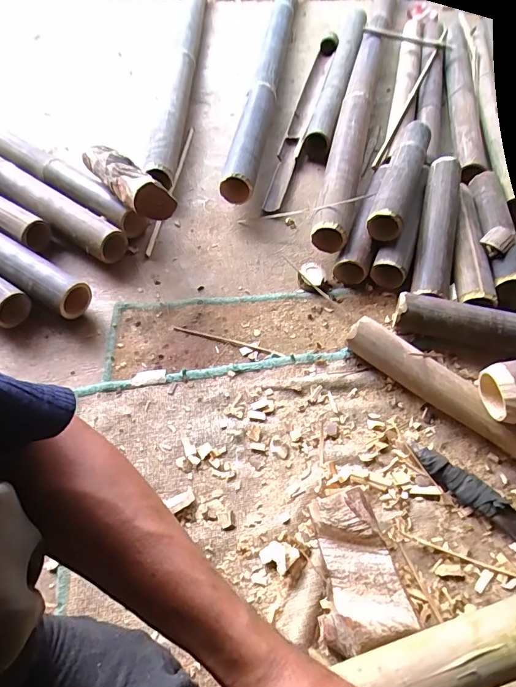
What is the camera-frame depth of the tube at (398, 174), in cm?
71.0
